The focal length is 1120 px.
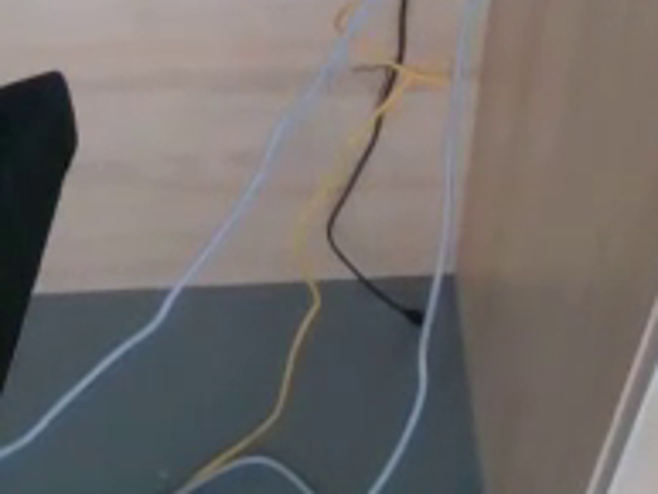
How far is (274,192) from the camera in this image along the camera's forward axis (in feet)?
3.790

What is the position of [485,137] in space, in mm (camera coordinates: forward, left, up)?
(1007, -140, 94)

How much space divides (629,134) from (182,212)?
0.667 meters

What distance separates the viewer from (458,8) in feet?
3.177

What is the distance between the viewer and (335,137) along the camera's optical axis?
109.5 cm

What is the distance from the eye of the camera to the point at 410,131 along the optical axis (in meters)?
1.083

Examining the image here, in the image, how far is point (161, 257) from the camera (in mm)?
1230

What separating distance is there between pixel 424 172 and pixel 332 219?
0.387 ft

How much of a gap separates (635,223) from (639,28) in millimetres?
98

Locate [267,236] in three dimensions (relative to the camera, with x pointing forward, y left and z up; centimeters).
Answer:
(120.7, 6.1, 0.8)

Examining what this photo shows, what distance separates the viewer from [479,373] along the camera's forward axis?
1113 mm

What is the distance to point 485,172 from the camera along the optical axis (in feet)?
3.330

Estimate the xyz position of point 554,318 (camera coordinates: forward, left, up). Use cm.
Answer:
(76.9, -15.2, -5.0)

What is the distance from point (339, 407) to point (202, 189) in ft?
0.843

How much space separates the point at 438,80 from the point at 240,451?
41.0 cm

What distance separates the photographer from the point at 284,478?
1.129m

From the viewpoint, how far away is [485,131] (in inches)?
39.62
